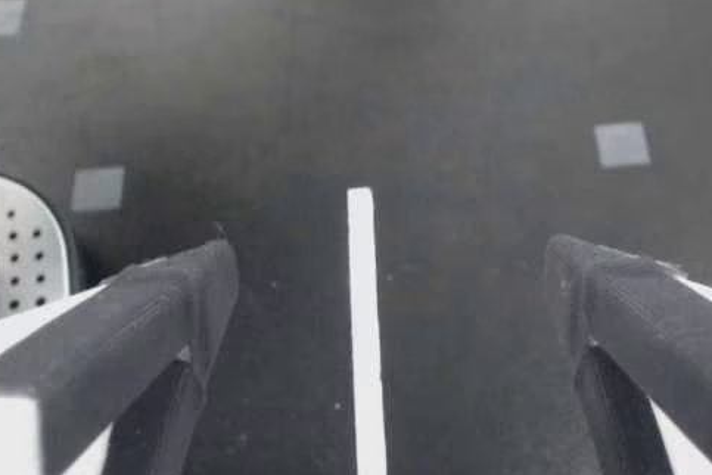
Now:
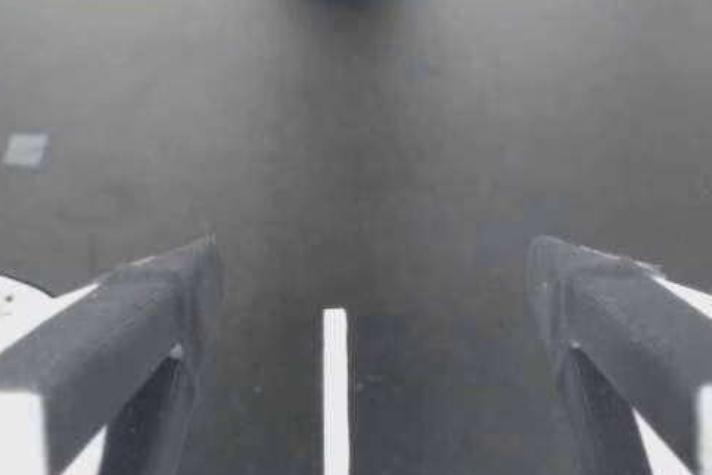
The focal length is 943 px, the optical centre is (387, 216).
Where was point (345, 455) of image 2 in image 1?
[376, 357]
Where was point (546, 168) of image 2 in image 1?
[602, 11]
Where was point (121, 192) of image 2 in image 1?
[112, 62]
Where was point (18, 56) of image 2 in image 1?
out of view
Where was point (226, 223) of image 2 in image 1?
[232, 93]
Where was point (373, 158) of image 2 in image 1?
[399, 8]
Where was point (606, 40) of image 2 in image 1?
out of view
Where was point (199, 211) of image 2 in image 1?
[201, 80]
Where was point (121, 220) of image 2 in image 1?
[113, 95]
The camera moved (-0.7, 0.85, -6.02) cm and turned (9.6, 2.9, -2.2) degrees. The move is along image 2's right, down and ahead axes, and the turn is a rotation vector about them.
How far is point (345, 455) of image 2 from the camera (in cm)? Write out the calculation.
Match in image 1: (376, 357)
Lens distortion: small
Without the rotation = (376, 357) rotated by (-9.6, -2.9, 2.2) degrees = (318, 523)
Parallax in y = 523 - 455 = 68 px
Pixels from centre = 523 - 216 = 307 px
Depth = (focal length * move down - pixels from centre * move ahead) / parallax = (943 * 0.85 - 307 * (-6.02)) / 68 = (801.55 - (-1848.14)) / 68 = 2649.69 / 68 = 39.0 cm
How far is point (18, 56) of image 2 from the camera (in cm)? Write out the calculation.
Match in image 1: out of view, so can't triangulate
Depth by eye ~ 52.2 cm
